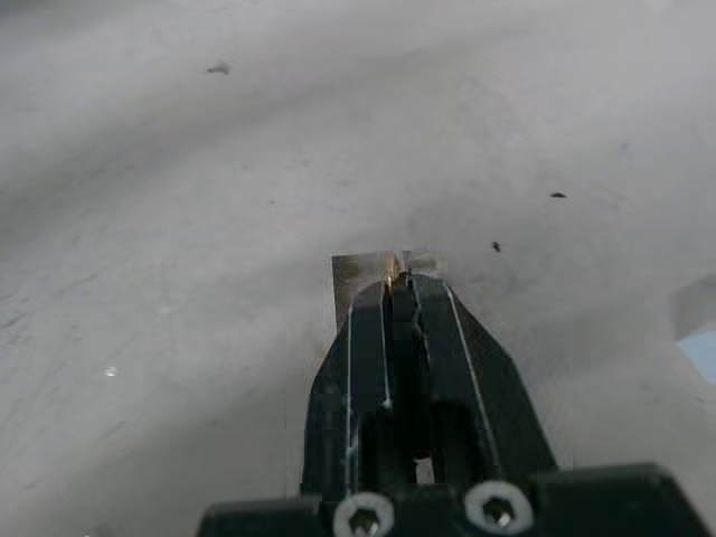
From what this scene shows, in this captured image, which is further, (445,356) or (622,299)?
(622,299)

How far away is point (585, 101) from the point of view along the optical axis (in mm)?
165

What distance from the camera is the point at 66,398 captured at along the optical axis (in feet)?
0.374

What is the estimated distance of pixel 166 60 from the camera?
167 mm

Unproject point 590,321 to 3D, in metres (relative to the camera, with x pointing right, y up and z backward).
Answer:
(0.068, -0.016, -0.126)

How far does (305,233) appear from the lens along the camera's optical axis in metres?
0.137

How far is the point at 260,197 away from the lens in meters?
0.142

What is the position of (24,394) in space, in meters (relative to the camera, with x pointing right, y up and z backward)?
(-0.086, -0.033, -0.114)

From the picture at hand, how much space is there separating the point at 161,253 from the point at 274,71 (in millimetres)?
83

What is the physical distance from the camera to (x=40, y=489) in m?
0.104

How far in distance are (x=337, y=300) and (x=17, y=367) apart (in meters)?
0.088

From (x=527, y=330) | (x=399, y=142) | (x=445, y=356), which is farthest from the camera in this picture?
(x=399, y=142)

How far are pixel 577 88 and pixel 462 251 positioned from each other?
0.289 feet

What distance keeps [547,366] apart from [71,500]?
0.124 m

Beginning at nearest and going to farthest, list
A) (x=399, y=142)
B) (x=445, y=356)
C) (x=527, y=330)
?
(x=445, y=356) → (x=527, y=330) → (x=399, y=142)

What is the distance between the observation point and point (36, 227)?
136 mm

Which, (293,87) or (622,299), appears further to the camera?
(293,87)

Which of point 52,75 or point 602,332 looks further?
point 52,75

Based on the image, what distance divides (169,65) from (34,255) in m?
0.085

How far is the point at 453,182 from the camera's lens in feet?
0.481

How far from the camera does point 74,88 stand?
15.9 cm

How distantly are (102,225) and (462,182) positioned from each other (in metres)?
0.116

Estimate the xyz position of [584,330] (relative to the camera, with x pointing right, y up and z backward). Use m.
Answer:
(0.065, -0.018, -0.124)
